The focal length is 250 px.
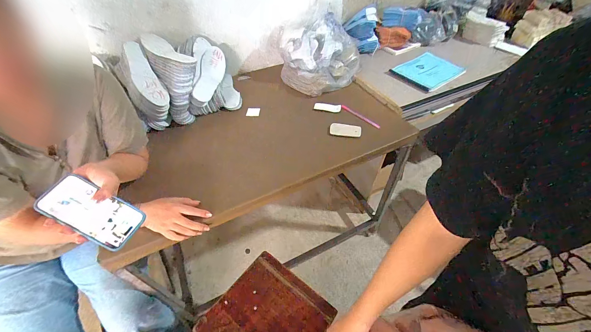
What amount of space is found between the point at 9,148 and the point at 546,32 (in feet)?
6.941

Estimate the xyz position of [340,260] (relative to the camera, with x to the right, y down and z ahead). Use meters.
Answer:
(0.239, 0.496, 1.308)

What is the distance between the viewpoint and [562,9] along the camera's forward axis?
1243 millimetres

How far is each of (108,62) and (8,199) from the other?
609 millimetres

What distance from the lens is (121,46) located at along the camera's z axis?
0.889 meters

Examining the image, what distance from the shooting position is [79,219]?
1.476 feet

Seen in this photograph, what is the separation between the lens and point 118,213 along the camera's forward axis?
478 mm

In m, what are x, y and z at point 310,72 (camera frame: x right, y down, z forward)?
(0.063, -0.388, 1.027)

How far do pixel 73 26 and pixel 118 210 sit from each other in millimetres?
801

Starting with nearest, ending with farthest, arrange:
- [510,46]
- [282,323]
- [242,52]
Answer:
[282,323] → [242,52] → [510,46]

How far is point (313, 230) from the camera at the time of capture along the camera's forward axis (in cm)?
145.7

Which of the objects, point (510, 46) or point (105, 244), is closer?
point (105, 244)

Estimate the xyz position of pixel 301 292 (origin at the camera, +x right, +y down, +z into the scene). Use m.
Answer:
(0.018, 0.394, 0.773)

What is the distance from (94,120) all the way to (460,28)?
165.2 cm

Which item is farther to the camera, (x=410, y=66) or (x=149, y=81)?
(x=410, y=66)

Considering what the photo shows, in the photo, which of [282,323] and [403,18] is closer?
[282,323]

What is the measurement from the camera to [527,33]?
1299mm

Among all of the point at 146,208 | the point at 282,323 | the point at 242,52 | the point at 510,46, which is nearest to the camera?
the point at 146,208

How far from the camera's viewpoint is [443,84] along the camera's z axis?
106.3 cm

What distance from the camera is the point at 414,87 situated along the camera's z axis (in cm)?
108.0

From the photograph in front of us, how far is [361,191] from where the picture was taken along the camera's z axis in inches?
57.24

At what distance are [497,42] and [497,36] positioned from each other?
31mm

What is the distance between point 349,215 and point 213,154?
910 mm
